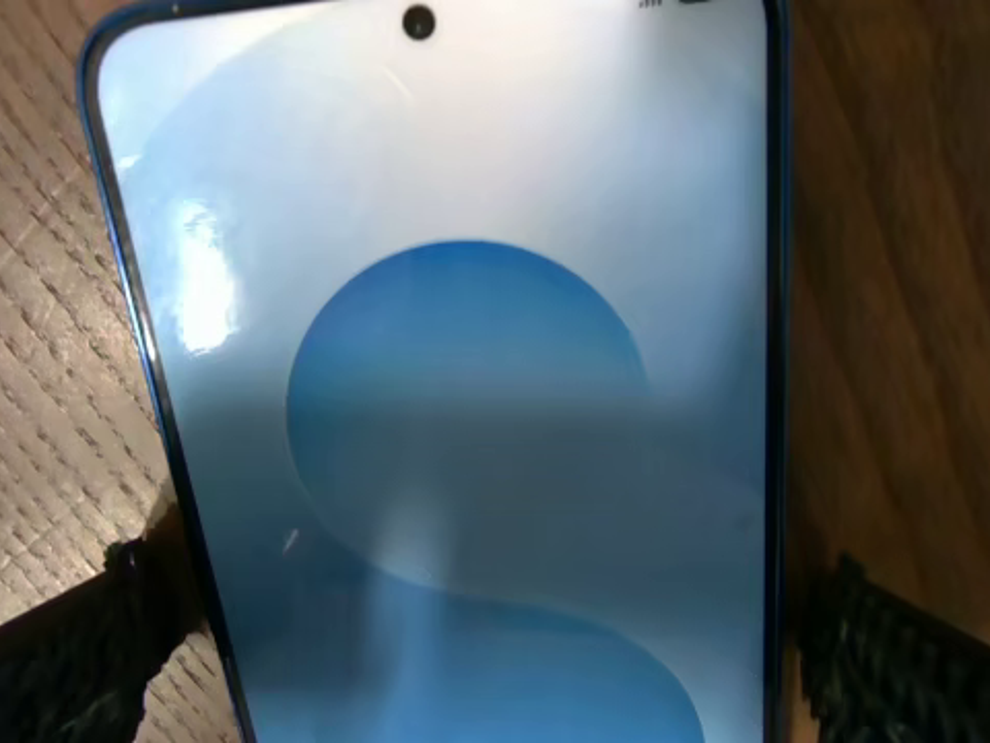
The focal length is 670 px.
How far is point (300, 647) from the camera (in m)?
0.090
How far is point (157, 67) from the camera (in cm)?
7.1
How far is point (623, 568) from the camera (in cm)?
8.7
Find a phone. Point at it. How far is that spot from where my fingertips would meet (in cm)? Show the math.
Where the fingertips would meet: pixel (479, 610), depth ≈ 9.5 cm
Phone: pixel (446, 192), depth ≈ 7.5 cm
Ahead = object depth − fingertip depth = 7.5 − 9.5 = -2.0 cm
Right of the fingertips ≈ -0.3 cm
Down from the fingertips ≈ -5.4 cm
Total distance = √(ahead² + right² + down²) = √((-2.0)² + (-0.3)² + (-5.4)²) = 5.8 cm
